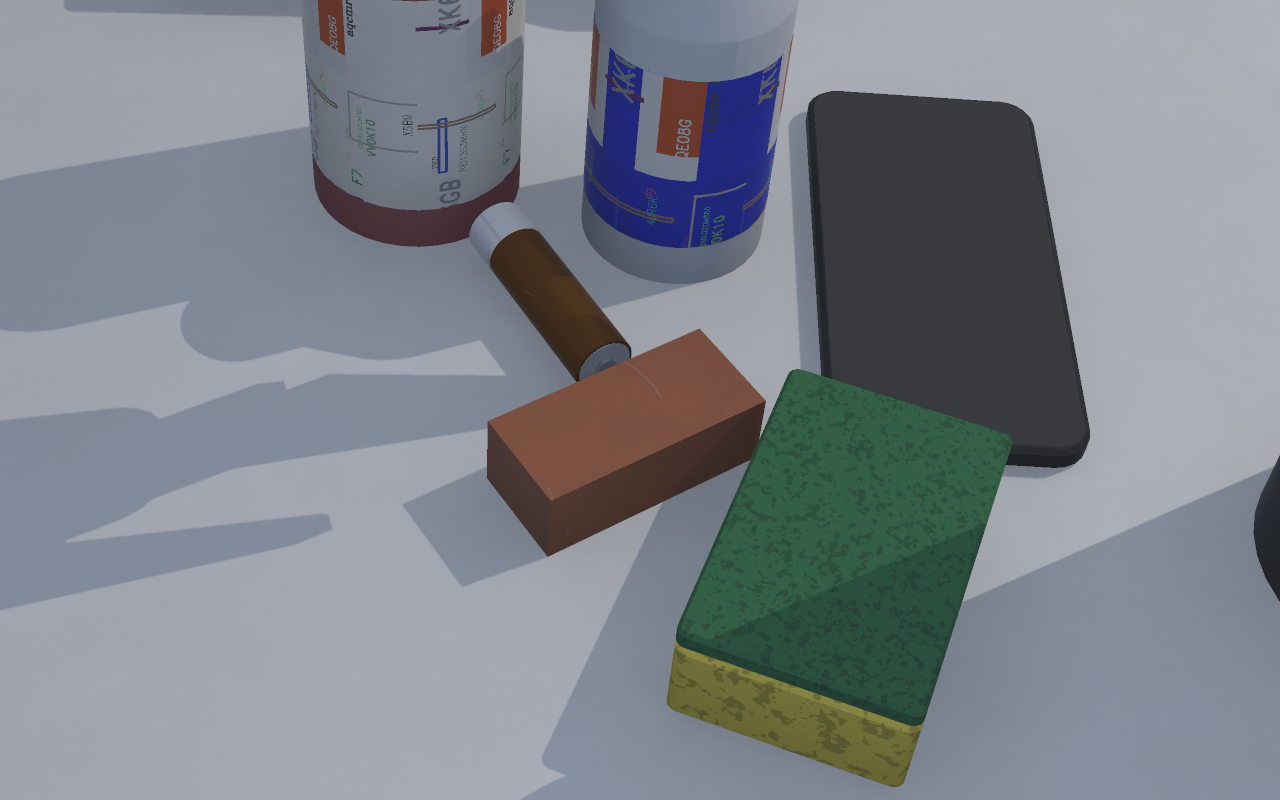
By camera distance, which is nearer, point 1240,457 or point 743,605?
point 743,605

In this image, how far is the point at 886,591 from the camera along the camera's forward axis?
1.532ft

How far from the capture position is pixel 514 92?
0.57m

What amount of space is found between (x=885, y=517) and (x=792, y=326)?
0.11 metres

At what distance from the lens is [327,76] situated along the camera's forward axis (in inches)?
21.61

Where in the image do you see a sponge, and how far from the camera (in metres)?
(838, 577), 0.469 metres

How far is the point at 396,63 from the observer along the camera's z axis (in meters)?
0.53

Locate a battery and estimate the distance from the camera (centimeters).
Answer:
[547, 291], 55.2 centimeters

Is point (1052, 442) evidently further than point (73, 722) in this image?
Yes

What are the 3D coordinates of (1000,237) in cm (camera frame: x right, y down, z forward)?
(11.1, -5.0, 59.4)

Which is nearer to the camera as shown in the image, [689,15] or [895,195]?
[689,15]

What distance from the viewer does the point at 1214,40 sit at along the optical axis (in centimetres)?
68.5

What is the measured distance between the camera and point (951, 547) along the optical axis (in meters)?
0.48

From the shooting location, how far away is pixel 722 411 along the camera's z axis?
517mm

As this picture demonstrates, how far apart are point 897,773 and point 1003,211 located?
21.0 centimetres

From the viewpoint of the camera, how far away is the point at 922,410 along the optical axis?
50.8cm

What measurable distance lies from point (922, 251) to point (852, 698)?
0.18 m

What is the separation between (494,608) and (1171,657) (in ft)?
0.58

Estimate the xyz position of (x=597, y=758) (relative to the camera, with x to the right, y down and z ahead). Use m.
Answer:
(-0.010, 0.087, 0.470)
